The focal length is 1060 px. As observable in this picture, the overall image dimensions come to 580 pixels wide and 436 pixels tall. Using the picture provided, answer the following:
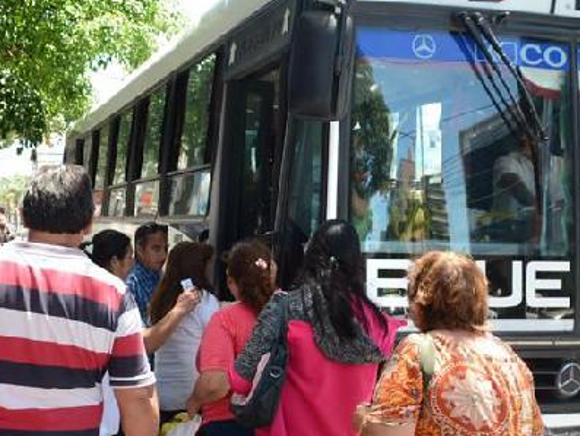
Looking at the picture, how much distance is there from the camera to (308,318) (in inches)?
167

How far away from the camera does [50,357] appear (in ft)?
10.0

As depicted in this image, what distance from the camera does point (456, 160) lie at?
17.1 feet

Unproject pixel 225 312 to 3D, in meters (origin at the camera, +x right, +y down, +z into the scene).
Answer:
(-0.28, 0.41, 4.58)

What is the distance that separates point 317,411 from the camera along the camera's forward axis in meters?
4.21

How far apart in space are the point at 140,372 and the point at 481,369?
1018 mm

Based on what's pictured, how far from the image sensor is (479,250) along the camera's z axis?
17.0 feet

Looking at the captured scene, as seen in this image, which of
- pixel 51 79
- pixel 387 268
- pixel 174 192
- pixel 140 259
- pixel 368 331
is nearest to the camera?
pixel 368 331

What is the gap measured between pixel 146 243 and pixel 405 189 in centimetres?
182

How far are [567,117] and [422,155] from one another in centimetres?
79

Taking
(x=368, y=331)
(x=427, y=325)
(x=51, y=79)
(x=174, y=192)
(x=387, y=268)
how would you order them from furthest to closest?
(x=51, y=79), (x=174, y=192), (x=387, y=268), (x=368, y=331), (x=427, y=325)

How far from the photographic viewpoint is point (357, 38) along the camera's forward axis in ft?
16.9

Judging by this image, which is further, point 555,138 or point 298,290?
point 555,138

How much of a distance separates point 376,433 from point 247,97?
3637 mm

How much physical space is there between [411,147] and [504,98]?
20.9 inches

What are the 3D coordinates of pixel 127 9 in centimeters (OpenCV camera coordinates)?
(-308, -396, 2017)

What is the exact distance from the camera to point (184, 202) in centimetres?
739

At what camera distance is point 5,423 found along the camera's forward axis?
3.03 meters

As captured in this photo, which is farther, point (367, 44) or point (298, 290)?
point (367, 44)

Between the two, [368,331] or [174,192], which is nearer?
[368,331]

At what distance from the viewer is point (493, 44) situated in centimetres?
530

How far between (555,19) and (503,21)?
0.29m

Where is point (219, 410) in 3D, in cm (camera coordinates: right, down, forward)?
(-30, 83, 455)
